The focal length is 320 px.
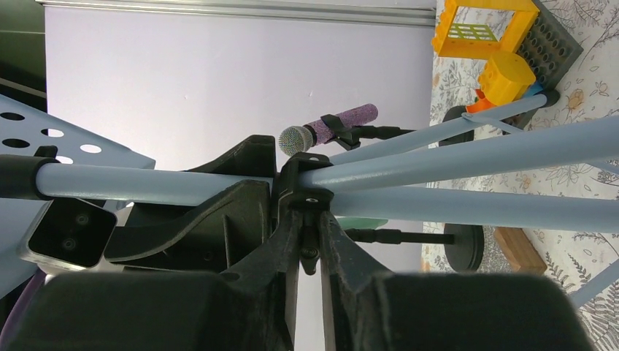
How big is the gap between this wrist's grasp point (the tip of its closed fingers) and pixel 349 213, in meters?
0.020

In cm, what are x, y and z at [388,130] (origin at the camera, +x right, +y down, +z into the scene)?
(13.4, -8.5, 55.4)

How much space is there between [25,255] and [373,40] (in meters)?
0.759

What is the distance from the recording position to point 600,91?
28.5 cm

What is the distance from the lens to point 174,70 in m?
0.761

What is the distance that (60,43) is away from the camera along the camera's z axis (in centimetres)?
75.9

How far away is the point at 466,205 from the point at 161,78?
2.594ft

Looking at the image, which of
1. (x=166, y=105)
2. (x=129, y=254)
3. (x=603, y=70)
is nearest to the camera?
(x=129, y=254)

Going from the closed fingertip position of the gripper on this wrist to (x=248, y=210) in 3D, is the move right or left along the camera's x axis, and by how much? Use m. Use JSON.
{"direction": "left", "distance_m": 0.031}

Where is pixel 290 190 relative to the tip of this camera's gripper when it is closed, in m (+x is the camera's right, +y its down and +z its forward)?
(-0.009, -0.013, -0.005)

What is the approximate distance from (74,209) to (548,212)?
0.941ft

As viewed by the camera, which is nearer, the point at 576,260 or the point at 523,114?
the point at 576,260

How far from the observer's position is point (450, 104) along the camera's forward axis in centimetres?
60.3

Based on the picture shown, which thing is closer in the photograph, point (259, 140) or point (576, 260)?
point (259, 140)

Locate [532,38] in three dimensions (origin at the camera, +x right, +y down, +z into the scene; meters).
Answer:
(0.261, -0.167, 0.371)

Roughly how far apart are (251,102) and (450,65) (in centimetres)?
44.5

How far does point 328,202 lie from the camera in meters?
0.142

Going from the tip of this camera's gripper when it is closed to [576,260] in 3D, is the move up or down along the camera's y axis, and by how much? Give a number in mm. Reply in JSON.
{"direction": "down", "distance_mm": 60}

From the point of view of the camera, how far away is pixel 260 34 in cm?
76.0

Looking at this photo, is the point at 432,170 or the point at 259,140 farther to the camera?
the point at 259,140

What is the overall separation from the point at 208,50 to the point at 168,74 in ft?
0.365

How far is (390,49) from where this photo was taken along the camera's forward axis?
2.501 ft

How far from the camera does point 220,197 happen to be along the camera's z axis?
0.155 metres

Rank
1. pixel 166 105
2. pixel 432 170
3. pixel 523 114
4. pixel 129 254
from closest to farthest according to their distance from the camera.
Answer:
pixel 432 170
pixel 129 254
pixel 523 114
pixel 166 105

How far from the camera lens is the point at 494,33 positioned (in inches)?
18.17

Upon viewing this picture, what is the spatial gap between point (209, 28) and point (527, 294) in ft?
2.825

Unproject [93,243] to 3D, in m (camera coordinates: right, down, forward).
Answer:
(-0.150, 0.044, 0.214)
